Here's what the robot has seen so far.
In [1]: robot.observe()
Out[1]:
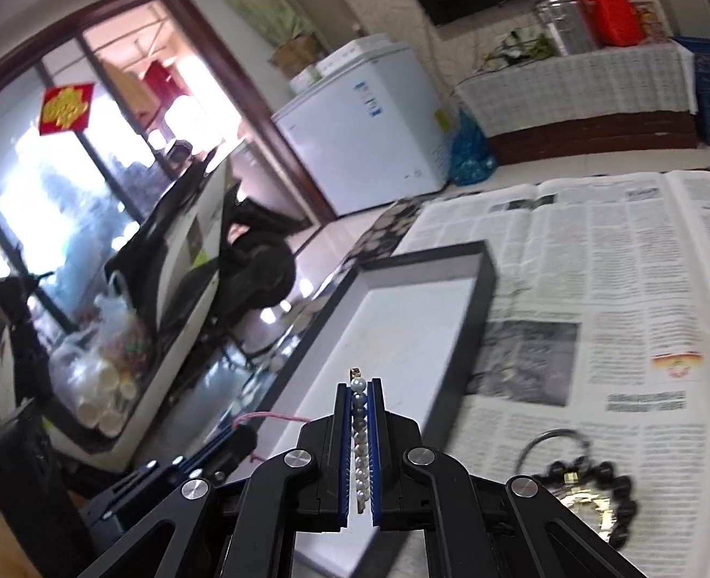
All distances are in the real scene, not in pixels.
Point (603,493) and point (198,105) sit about 391.7 centimeters from each other.
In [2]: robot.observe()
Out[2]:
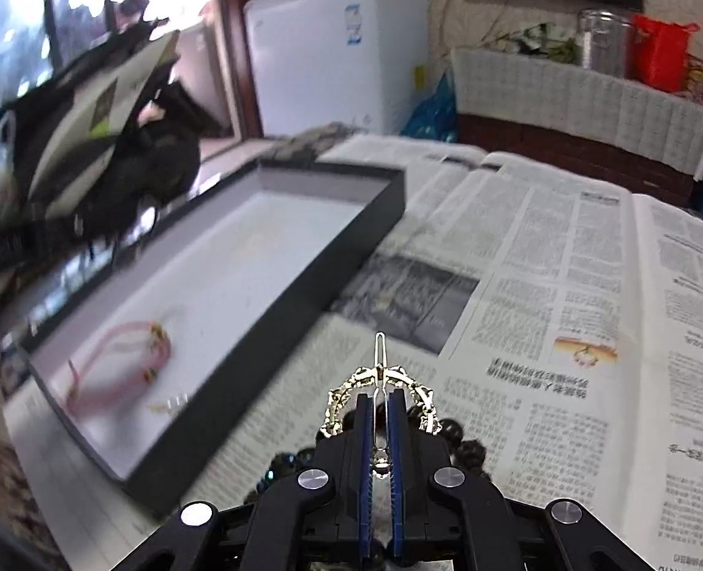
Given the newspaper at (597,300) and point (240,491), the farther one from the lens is the newspaper at (597,300).
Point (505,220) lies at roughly 30.3 centimeters from the camera.
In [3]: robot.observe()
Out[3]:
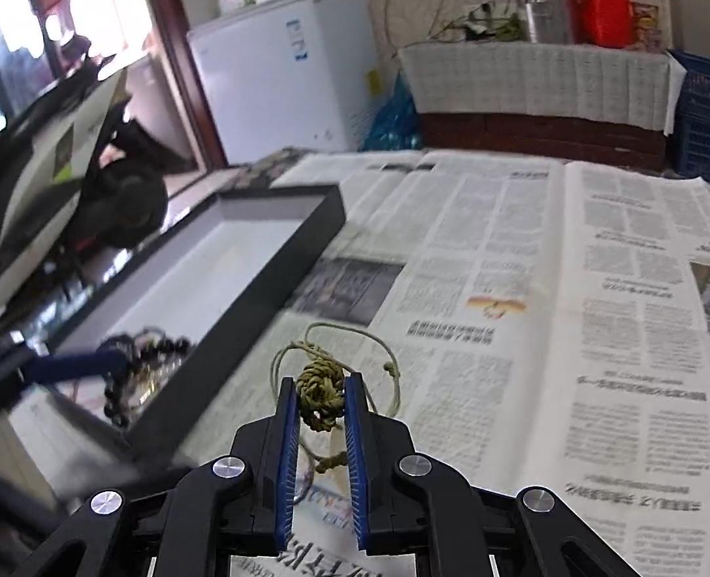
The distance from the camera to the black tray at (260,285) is 28.4 centimeters.
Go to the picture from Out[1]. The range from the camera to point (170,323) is 107.0 centimeters.
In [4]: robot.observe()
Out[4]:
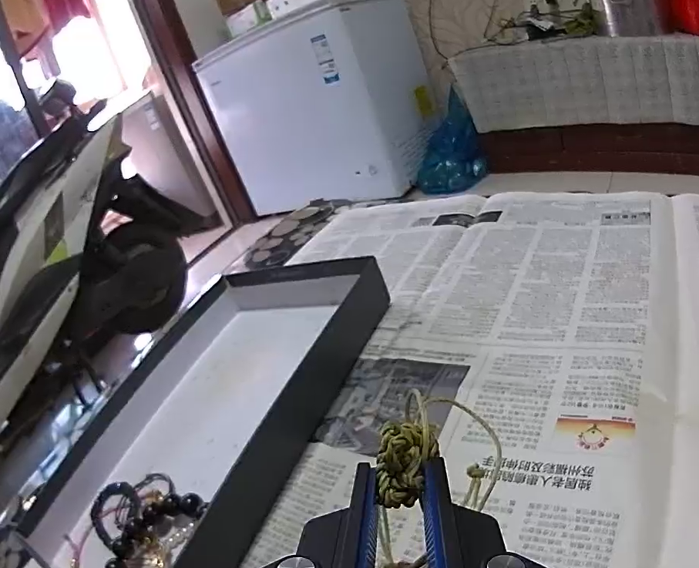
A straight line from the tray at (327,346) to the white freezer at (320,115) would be 161.0 centimeters long.
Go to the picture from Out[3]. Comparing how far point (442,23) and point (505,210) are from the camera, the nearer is point (505,210).
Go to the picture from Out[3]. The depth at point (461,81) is 149.3 centimeters.
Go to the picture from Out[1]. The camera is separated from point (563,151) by 129.1 centimeters.
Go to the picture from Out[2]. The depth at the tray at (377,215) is 27.6 centimeters.
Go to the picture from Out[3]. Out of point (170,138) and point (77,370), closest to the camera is point (77,370).
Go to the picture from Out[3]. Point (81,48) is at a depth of 100.6 centimeters.
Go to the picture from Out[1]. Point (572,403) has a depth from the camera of 17.4 centimeters.
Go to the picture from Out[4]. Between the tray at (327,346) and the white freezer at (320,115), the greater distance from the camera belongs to the white freezer.
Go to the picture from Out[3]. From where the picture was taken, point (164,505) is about 6.5 centimeters away.
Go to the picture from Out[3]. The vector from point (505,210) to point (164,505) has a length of 36.6 centimeters.
